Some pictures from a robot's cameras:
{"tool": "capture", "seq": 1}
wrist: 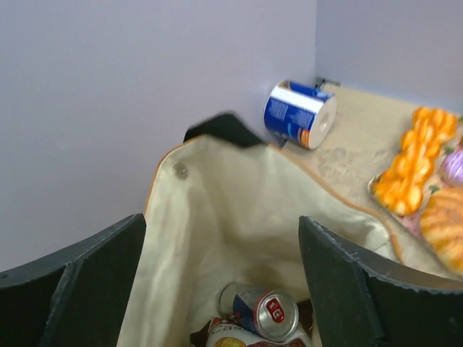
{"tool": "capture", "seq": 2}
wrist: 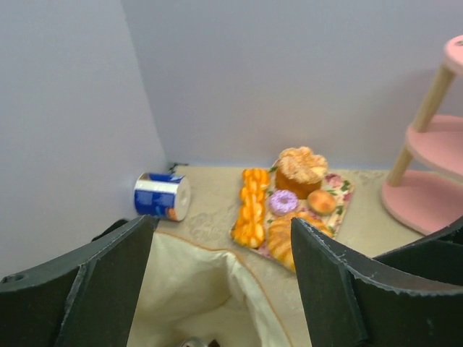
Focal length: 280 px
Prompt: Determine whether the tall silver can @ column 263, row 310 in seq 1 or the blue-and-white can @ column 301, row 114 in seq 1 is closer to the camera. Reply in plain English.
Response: The tall silver can, I think.

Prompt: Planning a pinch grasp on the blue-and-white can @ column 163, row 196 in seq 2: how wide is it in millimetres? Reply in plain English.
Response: 138 mm or so.

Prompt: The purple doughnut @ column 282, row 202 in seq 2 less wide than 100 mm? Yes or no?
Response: Yes

